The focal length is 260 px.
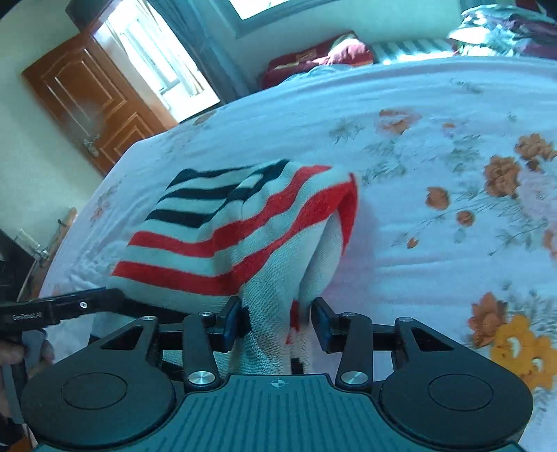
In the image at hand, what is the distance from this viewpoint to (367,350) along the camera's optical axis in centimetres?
6.9

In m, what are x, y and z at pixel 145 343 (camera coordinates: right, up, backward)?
(-0.041, -0.032, -0.068)

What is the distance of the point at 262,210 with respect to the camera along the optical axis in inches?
7.40

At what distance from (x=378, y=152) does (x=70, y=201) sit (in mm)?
2283

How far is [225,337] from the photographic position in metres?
0.092

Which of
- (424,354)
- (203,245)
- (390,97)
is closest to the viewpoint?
(424,354)

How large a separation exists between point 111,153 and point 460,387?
8.032 feet

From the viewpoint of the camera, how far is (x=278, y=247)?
141 mm

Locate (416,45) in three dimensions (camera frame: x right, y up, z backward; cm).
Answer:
(81.5, 115.1, -104.1)

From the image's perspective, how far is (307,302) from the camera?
12.9 cm

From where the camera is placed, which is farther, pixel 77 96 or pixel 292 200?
pixel 77 96

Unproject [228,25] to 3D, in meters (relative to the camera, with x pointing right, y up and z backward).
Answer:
(-0.358, 1.549, -1.374)

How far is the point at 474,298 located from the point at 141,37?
4.725 meters

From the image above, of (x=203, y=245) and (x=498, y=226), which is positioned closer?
(x=498, y=226)

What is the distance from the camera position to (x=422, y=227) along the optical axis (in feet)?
0.577

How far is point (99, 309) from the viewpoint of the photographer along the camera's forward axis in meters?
0.188

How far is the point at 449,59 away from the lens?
0.930ft

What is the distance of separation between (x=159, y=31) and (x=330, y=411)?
170.88 inches

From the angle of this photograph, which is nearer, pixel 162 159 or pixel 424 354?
pixel 424 354

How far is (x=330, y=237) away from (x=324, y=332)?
0.061 m

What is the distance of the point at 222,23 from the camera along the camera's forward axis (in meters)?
1.351

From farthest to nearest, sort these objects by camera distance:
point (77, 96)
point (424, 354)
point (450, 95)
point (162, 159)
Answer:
point (77, 96), point (162, 159), point (450, 95), point (424, 354)

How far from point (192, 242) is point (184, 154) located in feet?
0.987
